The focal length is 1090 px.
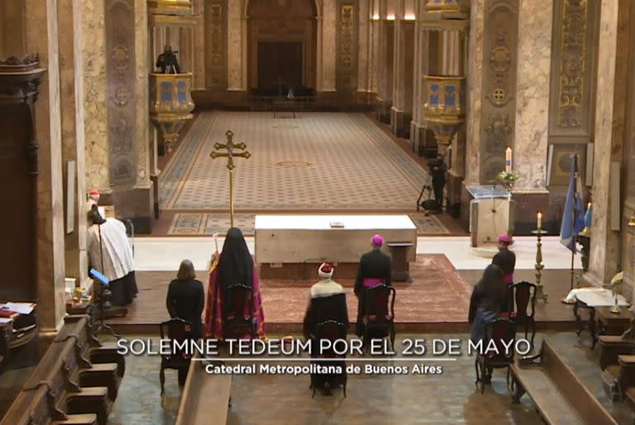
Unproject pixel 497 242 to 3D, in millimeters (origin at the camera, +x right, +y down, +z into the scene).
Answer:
(2488, 418, 15055)

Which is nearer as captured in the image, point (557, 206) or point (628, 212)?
point (628, 212)

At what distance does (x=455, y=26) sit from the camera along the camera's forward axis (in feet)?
54.2

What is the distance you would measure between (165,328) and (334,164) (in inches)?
456

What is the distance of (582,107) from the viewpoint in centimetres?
1628

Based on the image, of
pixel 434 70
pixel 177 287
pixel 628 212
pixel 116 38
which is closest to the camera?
pixel 177 287

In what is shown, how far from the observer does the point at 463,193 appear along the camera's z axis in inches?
664

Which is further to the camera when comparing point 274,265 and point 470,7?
point 470,7

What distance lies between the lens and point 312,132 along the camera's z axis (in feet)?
94.0

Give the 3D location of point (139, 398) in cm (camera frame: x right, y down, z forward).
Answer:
(-159, 166, 968)

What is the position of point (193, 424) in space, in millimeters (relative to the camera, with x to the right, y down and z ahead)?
(-953, 1625, 8336)

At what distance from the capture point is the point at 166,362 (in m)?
9.76

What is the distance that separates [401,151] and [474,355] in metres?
14.4

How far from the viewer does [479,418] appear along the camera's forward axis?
30.2 feet

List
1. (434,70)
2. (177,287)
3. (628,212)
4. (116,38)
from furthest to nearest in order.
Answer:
(434,70) → (116,38) → (628,212) → (177,287)

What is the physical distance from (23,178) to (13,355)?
1548 mm

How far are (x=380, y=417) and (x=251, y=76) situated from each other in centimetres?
2759

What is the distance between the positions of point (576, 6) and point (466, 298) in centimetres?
556

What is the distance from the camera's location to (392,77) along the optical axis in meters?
31.5

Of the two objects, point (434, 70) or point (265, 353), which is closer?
point (265, 353)

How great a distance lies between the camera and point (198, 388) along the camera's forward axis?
9008 mm

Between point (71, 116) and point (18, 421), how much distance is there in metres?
4.53

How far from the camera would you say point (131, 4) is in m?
15.4
